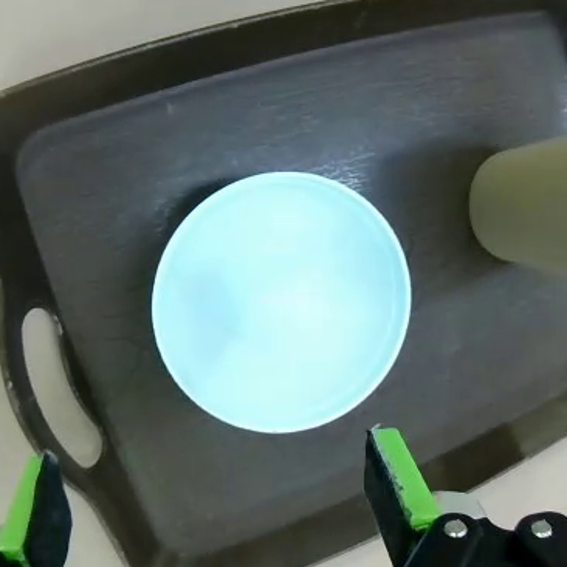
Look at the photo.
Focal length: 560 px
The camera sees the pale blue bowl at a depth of 0.27 metres.
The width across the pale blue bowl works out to 0.12 metres.
